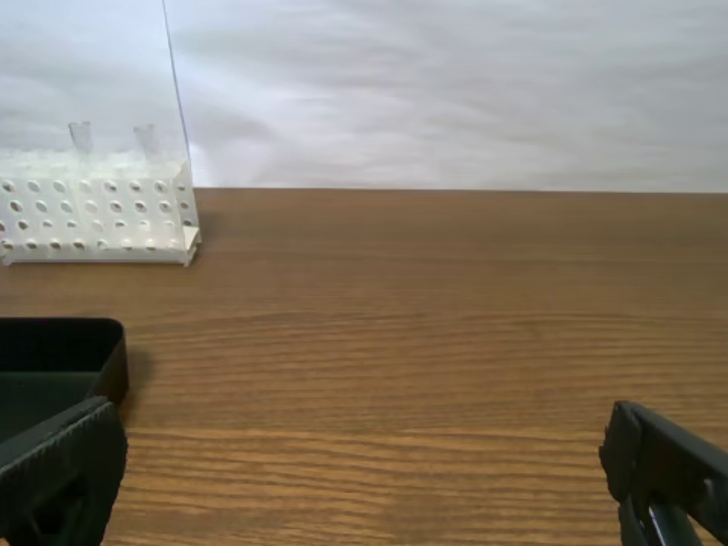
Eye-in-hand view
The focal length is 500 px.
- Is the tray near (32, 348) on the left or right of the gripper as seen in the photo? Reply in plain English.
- Going by the photo, left.
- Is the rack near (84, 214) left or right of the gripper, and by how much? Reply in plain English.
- It comes to 27.2 centimeters left.
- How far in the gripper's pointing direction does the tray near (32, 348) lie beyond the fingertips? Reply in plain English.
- Roughly 16.8 centimeters ahead of the tips.
